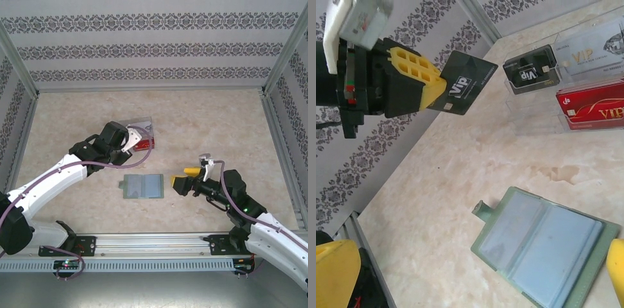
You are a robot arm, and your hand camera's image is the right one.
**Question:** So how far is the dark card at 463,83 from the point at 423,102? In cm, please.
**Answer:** Around 5.2 cm, point to point.

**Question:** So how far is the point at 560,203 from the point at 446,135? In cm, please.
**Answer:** Around 39.6 cm, point to point.

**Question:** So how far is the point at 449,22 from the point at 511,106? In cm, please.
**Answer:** Around 46.3 cm, point to point.

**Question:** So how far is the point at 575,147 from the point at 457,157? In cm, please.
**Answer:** Around 26.1 cm, point to point.

